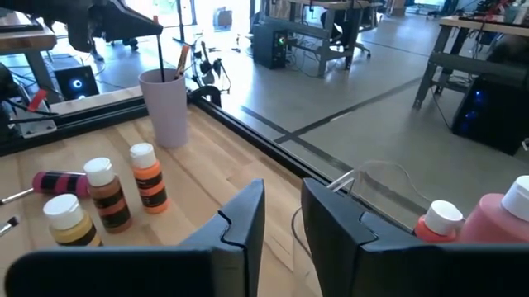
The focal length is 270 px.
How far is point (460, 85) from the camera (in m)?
2.382
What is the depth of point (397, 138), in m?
2.212
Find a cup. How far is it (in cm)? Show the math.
Location: (169, 107)
Endpoints: (159, 68), (178, 146)
Apparent span = √((178 − 159)² + (146 − 68)²) = 80 px
Real span ≈ 14.6 cm
Depth = focal length × real span ÷ apparent span = 270 × 14.6 ÷ 80 = 49.3 cm
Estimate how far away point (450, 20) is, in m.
2.176
